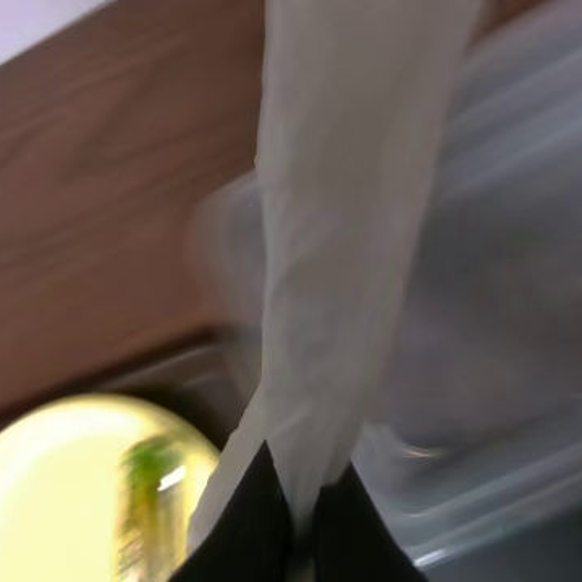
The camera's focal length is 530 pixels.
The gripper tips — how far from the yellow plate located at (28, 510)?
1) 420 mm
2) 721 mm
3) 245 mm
3)
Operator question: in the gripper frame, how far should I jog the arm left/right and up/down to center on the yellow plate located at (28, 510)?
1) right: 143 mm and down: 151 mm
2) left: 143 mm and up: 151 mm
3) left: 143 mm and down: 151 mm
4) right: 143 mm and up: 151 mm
3)
